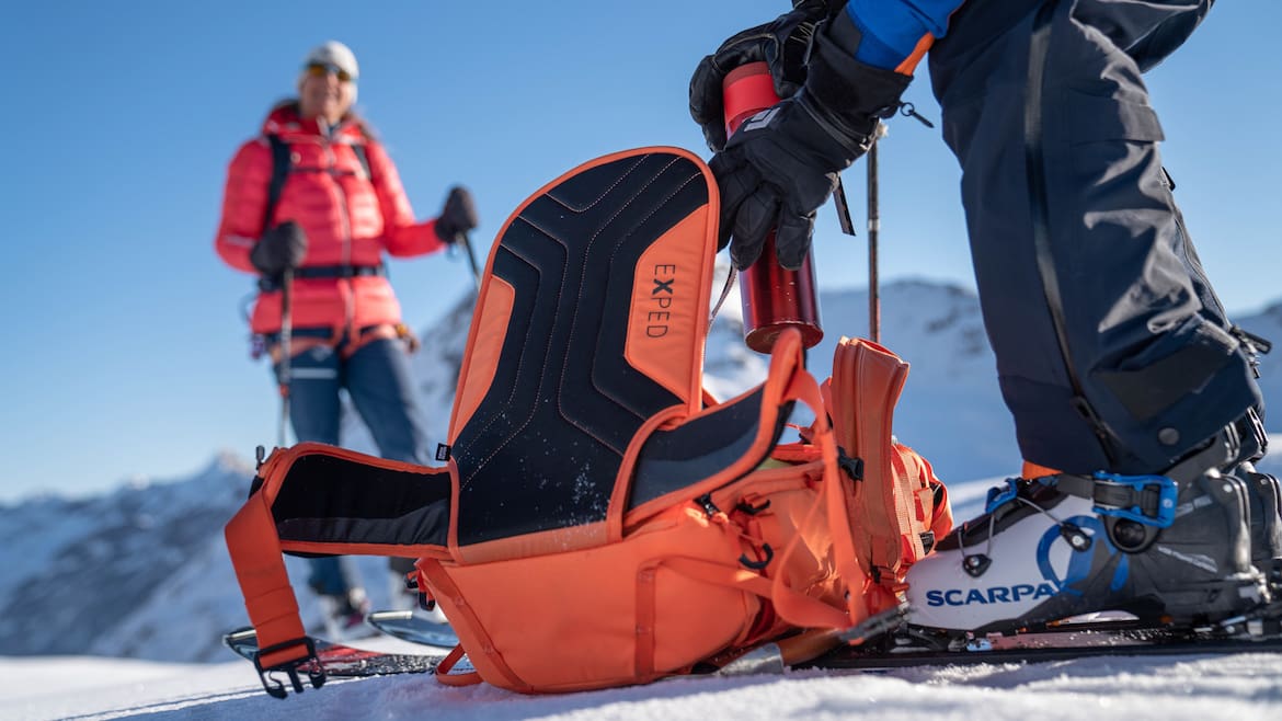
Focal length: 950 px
[request] How wide is the strap buckle located at x=1136, y=498 from the gripper's point of view?
[reply] 0.034 m
[request] Ignore everything else; how wide is the ski boot located at x=1100, y=549?
[reply] 0.105 m
[request] How far does the camera sit from the black glove located at x=801, y=149?
[reply] 0.886 m
[request] From the image, estimate how long the ski boot located at x=1100, y=549 really is.
[reply] 0.282 m
